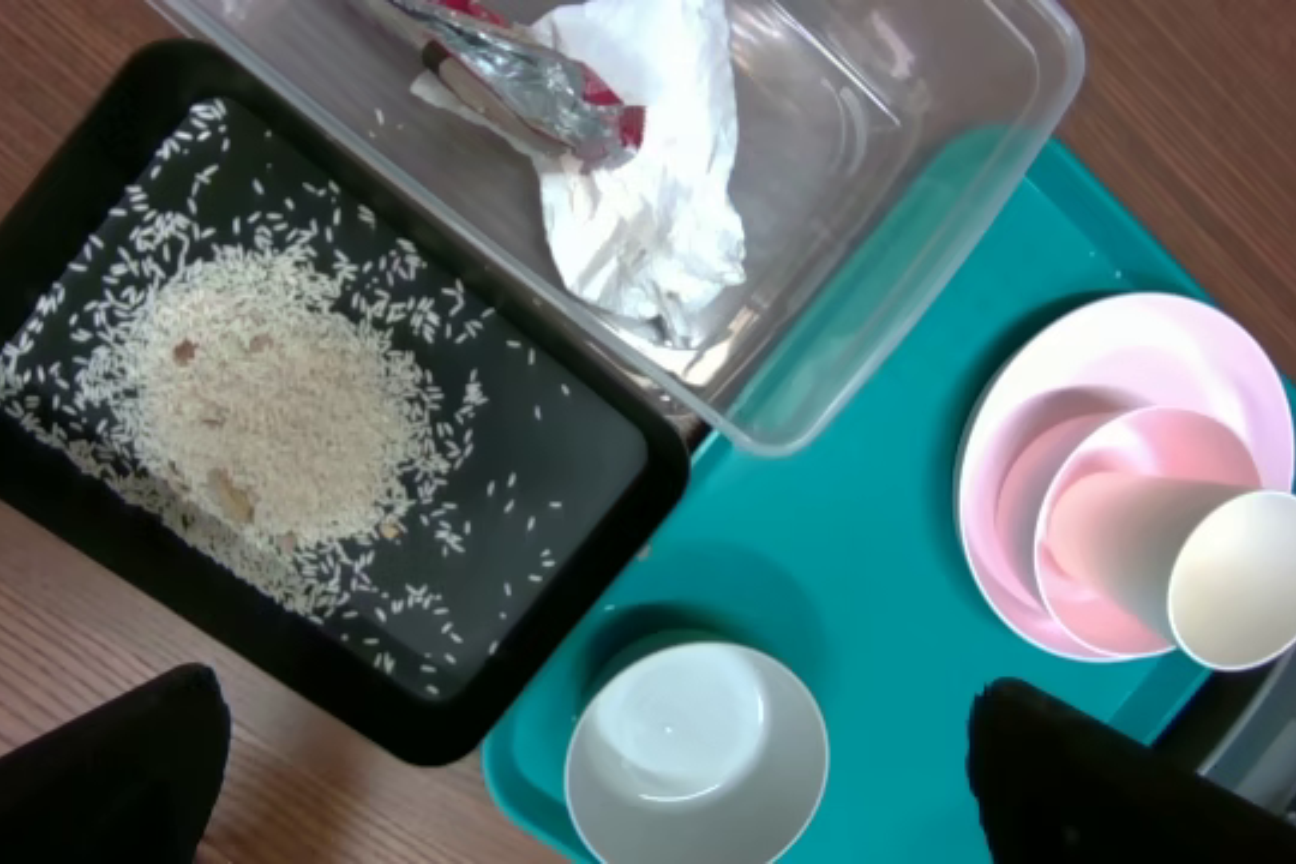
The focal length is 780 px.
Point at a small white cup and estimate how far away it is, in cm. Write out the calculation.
Pixel: (699, 747)
Edge pixels: (570, 752), (826, 752)
Span in the image = 826 - 570 = 256 px
Real span ~ 11.8 cm
Distance from the camera = focal length * real span / span in the image = 780 * 11.8 / 256 = 36.0 cm
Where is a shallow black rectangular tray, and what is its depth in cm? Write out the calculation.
Pixel: (181, 73)
Edge pixels: (16, 206), (565, 635)
Span in the image = sqrt((565 - 16)**2 + (635 - 206)**2) = 697 px
Real span ~ 29.1 cm
Distance from the camera = focal length * real span / span in the image = 780 * 29.1 / 697 = 32.6 cm
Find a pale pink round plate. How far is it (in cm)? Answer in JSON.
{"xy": [1146, 349], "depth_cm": 38.7}
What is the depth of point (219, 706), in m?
0.096
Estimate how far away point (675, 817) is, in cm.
38.3
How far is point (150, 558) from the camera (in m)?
0.340
